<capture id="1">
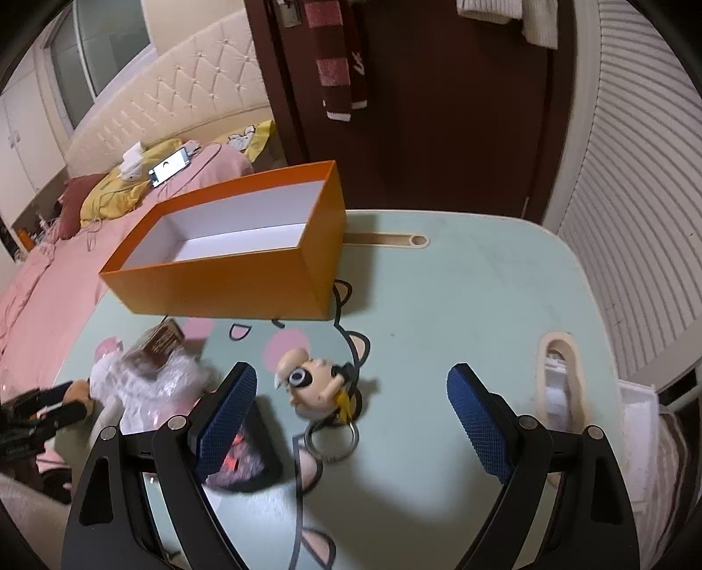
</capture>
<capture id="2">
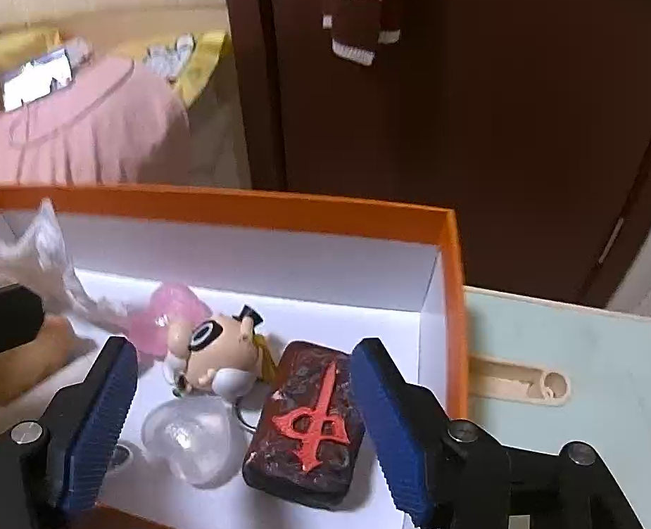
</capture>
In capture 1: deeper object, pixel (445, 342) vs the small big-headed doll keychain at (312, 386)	pixel (445, 342)
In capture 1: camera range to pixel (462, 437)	4.7 inches
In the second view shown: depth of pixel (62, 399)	3.1 inches
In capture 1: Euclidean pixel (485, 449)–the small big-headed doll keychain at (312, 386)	3.3 inches
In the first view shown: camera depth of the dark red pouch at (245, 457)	4.4 inches
